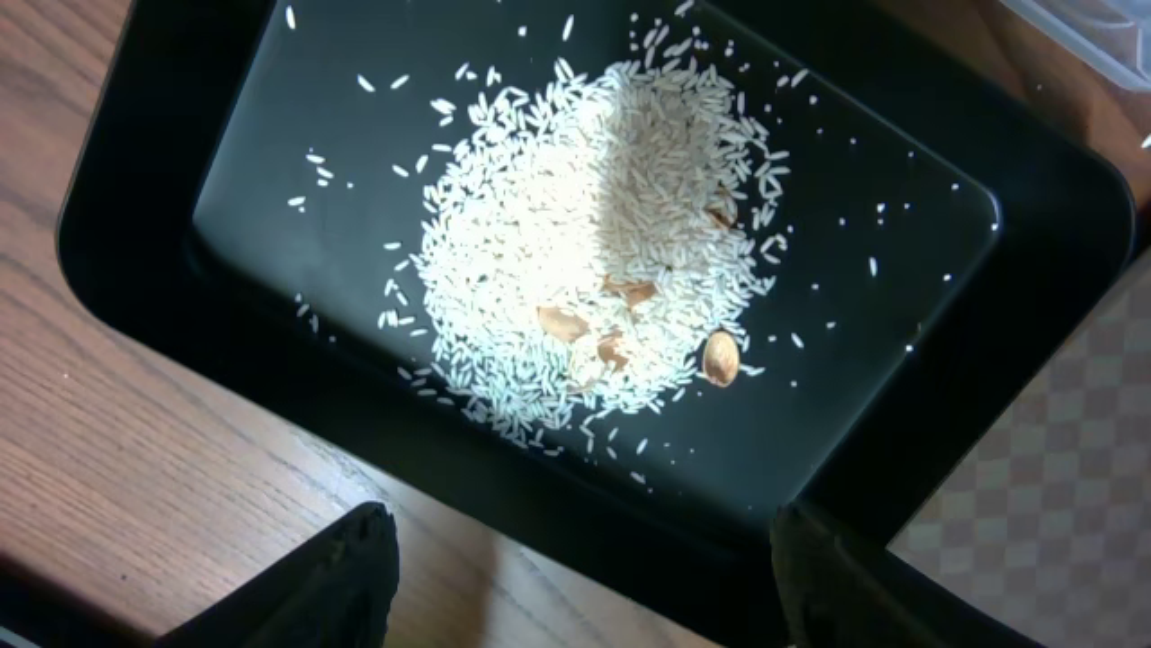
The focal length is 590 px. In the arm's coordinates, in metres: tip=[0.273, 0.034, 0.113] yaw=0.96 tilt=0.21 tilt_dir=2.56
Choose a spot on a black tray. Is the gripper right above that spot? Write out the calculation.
Black tray: at (189, 261)
Spot straight below the gripper: (579, 340)
Offset right in the picture ≈ -0.142 m
Offset up in the picture ≈ 0.026 m
Picture right, in the arm's axes = (cos(yaw), sin(yaw)) = (cos(0.96), sin(0.96)) = (0.574, 0.819)
Picture up, in the arm's axes = (-sin(yaw), cos(yaw)) = (-0.819, 0.574)
Move = offset right × picture right + offset up × picture up = -0.142 × (0.574, 0.819) + 0.026 × (-0.819, 0.574) = (-0.103, -0.101) m
Goal = tip + move = (0.273, 0.034) + (-0.103, -0.101) = (0.170, -0.067) m
Length of the move = √((-0.103)² + (-0.101)²) = 0.144 m
Lined up (within 0.02 m)? 0.144 ≥ 0.02, so no
